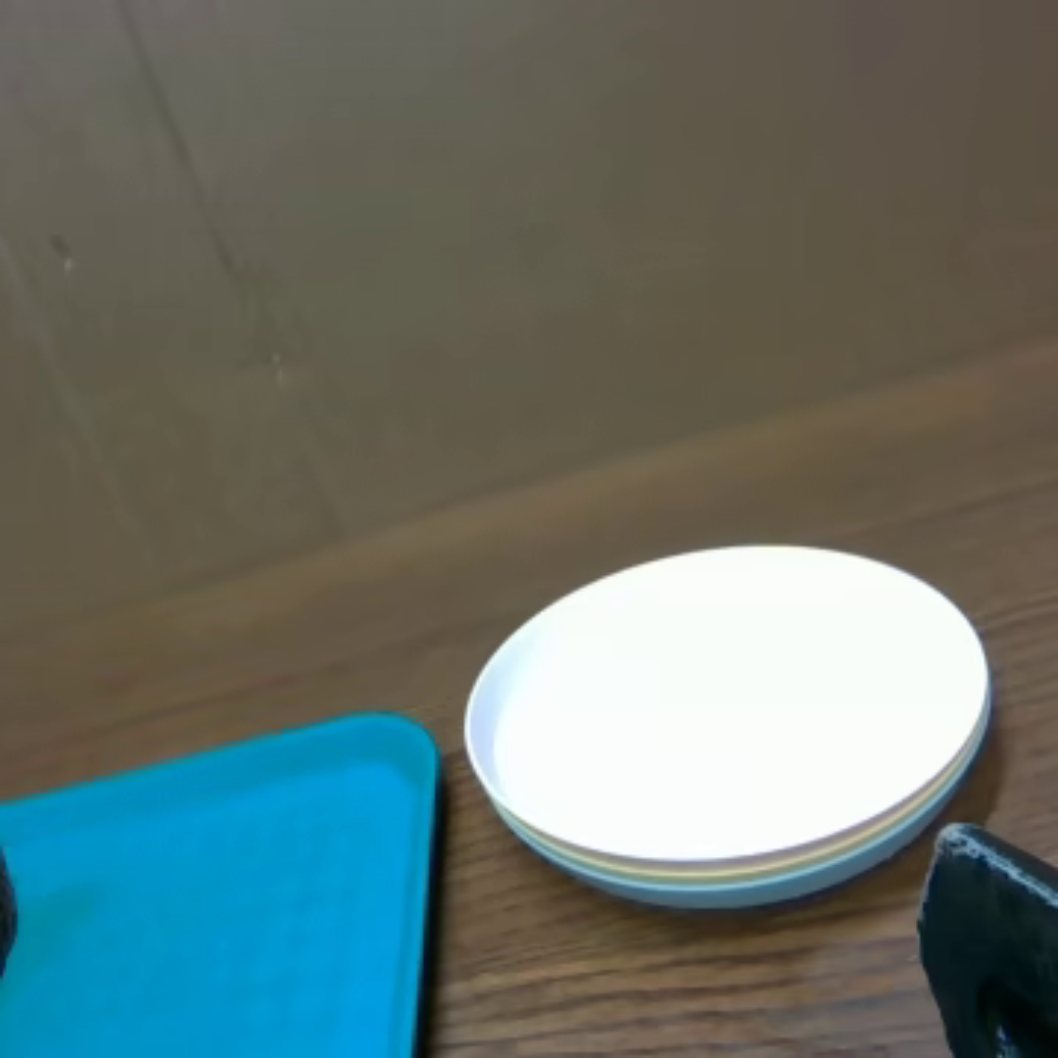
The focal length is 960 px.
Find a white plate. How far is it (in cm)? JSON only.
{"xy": [736, 700], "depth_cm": 36.6}
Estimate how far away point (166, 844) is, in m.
0.412
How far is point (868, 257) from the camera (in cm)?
54.8
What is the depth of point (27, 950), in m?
0.383
